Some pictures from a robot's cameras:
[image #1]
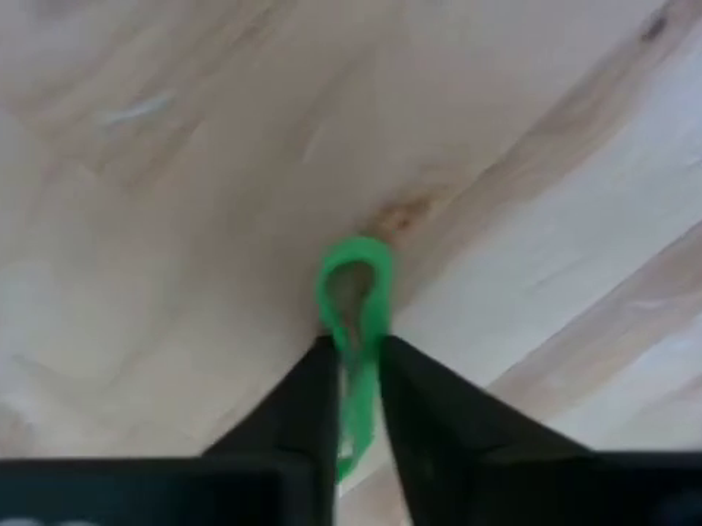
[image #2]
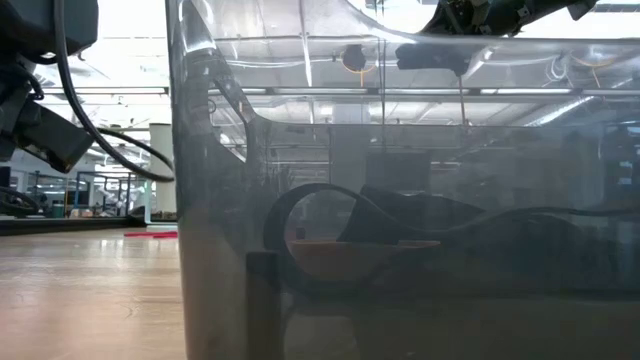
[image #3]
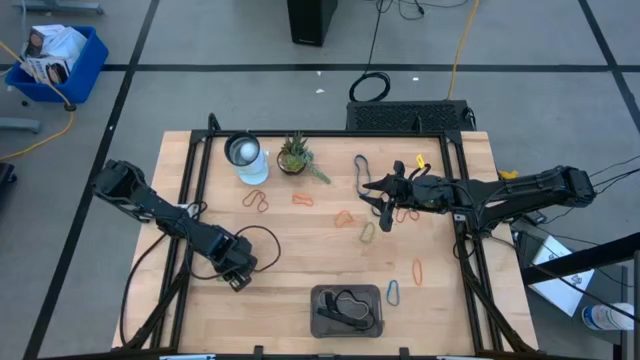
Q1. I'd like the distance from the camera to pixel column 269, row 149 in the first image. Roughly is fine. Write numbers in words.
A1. eighty-six millimetres

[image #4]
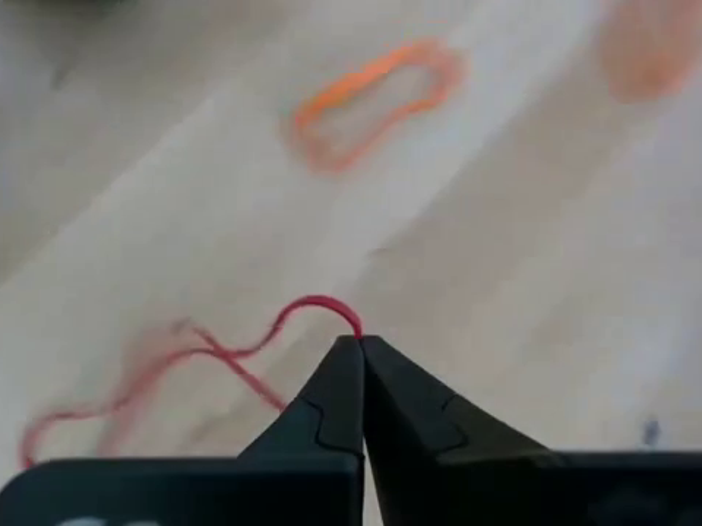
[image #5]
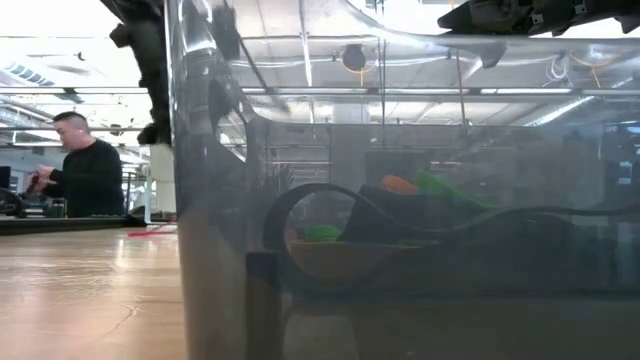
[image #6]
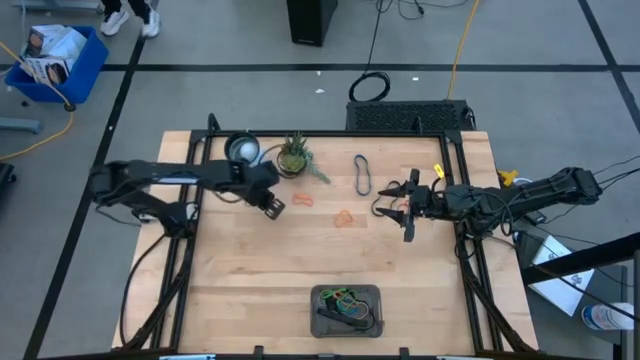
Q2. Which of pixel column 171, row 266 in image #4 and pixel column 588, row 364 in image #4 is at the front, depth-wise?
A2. pixel column 171, row 266 in image #4

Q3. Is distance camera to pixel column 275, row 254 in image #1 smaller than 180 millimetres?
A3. yes

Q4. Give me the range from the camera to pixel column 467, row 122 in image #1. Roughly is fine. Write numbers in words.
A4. ninety-three millimetres

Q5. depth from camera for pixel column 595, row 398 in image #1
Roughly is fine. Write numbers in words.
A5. one hundred forty-four millimetres

